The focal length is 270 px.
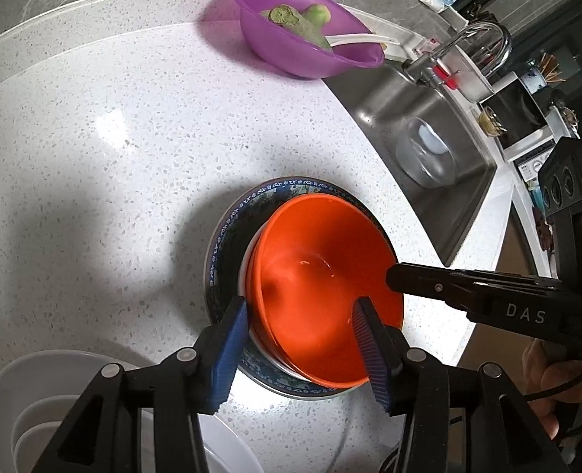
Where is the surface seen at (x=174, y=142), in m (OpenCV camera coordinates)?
(-0.101, -0.080, 0.203)

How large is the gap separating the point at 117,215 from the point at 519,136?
5.403ft

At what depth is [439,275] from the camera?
5.01 inches

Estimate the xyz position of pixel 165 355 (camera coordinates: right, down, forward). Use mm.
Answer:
(-85, 79, 151)

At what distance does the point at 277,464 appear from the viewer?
0.152 meters

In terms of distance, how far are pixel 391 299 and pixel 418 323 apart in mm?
135

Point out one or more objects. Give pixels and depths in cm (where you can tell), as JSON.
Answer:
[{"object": "blue patterned plate", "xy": [231, 227], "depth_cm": 15.2}, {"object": "orange bowl", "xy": [322, 292], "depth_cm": 18.5}, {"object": "purple bowl", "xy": [303, 45], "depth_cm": 22.0}, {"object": "white bowl", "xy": [242, 279]}]

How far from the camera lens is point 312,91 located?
1.037 ft

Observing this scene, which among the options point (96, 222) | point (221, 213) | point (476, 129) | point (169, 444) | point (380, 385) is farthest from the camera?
point (476, 129)

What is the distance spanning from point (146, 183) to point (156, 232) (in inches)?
1.62

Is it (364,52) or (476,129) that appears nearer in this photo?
(364,52)

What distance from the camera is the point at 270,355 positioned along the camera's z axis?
0.123 meters

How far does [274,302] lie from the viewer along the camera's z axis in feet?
0.571

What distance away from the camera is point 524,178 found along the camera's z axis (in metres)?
1.081

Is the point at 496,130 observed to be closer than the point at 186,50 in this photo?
No

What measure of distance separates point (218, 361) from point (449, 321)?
332 mm

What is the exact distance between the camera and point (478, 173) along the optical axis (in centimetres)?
81.5

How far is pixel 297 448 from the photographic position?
0.165 metres
